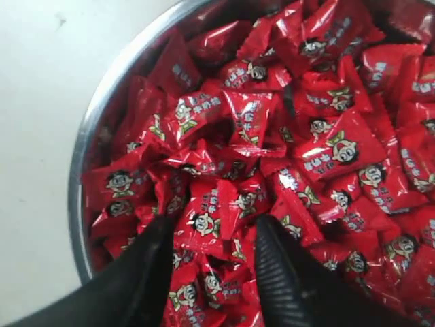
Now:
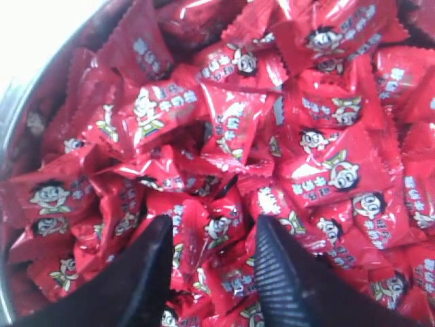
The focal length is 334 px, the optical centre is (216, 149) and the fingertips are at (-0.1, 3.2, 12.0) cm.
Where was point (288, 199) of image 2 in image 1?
[302, 175]
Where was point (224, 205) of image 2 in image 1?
[250, 184]
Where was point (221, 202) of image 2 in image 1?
[248, 182]
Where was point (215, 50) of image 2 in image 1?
[233, 65]
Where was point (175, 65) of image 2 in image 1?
[203, 79]
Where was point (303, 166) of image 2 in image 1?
[311, 147]
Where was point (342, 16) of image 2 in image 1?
[323, 28]
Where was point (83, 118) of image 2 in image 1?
[140, 125]
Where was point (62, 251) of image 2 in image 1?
[128, 231]
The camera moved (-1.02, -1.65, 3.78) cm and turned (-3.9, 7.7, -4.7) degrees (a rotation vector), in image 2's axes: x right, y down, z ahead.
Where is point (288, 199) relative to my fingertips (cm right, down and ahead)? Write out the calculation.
In image 1: (302, 175)
Lens distortion: small
Corrected for the turn = (302, 175) rotated by (3.9, -7.7, 4.7) degrees = (254, 157)
Disparity in y = 157 - 199 = -42 px
Pixels from centre = 157 - 149 = 8 px
Depth = (focal length * move down - pixels from centre * move ahead) / disparity = (334 * (-1.65) - 8 * 3.78) / (-42) = (-551.1 - 30.24) / (-42) = -581.34 / (-42) = 13.8 cm
Right of the camera = (x - centre x) * depth / focal length = (288 - 216) * 13.8 / 334 = 3.0 cm
Down from the camera = (y - centre y) * depth / focal length = (199 - 149) * 13.8 / 334 = 2.1 cm
Offset = (right, down, depth) - fingertips = (3.0, 2.1, 13.8) - (-0.1, 3.2, 12.0) = (3.1, -1.1, 1.8) cm
Between the fingers? no
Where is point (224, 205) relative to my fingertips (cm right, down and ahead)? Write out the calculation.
In image 1: (250, 184)
Lens distortion: small
Corrected for the turn = (250, 184) rotated by (3.9, -7.7, 4.7) degrees = (203, 162)
Disparity in y = 162 - 205 = -43 px
Pixels from centre = 162 - 149 = 13 px
Depth = (focal length * move down - pixels from centre * move ahead) / disparity = (334 * (-1.65) - 13 * 3.78) / (-43) = (-551.1 - 49.14) / (-43) = -600.24 / (-43) = 14.0 cm
Right of the camera = (x - centre x) * depth / focal length = (224 - 216) * 14.0 / 334 = 0.3 cm
Down from the camera = (y - centre y) * depth / focal length = (205 - 149) * 14.0 / 334 = 2.3 cm
Offset = (right, down, depth) - fingertips = (0.3, 2.3, 14.0) - (-0.1, 3.2, 12.0) = (0.4, -0.9, 2.0) cm
Between the fingers? no
